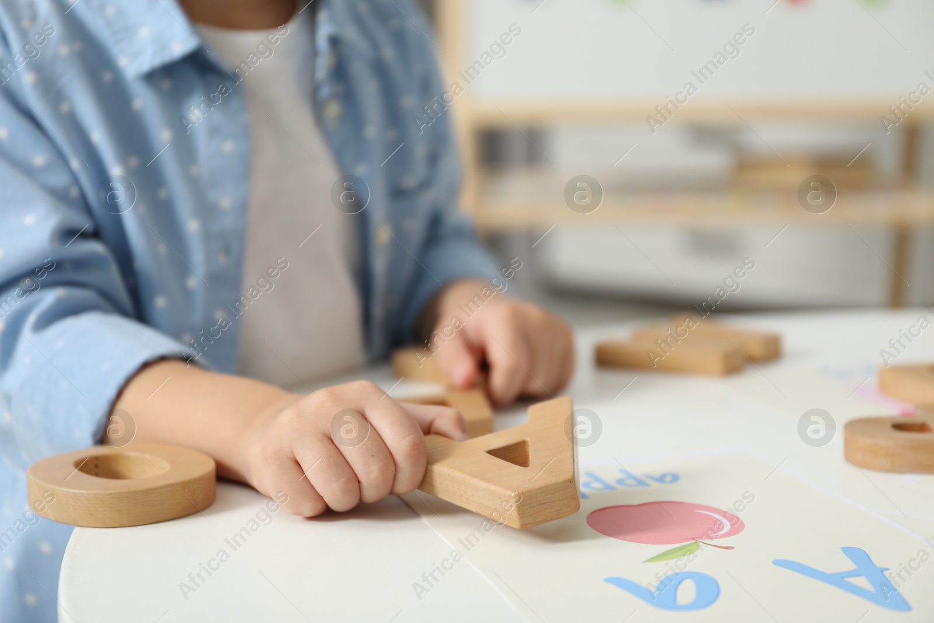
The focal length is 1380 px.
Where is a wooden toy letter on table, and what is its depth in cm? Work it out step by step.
Location: (121, 485)
Edges: (28, 490), (215, 479)
Size in pixels = sqrt((215 - 28)**2 + (490 - 479)**2) = 187 px
Physical size ~ 7.0 cm
Distance from the camera = focal length * physical size / size in pixels = 1380 * 7.0 / 187 = 51.7 cm
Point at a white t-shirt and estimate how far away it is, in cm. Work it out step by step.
Location: (289, 213)
Edges: (270, 31), (309, 378)
Size in pixels = sqrt((309 - 270)**2 + (378 - 31)**2) = 349 px
Physical size ~ 20.1 cm
Distance from the camera = focal length * physical size / size in pixels = 1380 * 20.1 / 349 = 79.5 cm
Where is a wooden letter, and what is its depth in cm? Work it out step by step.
Location: (510, 469)
Edges: (418, 486), (575, 458)
Size in pixels = sqrt((575 - 418)**2 + (486 - 458)**2) = 159 px
Physical size ~ 5.8 cm
Distance from the camera = focal length * physical size / size in pixels = 1380 * 5.8 / 159 = 50.3 cm
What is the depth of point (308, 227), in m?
0.797
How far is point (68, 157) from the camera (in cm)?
66.3
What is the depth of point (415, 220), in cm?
87.9
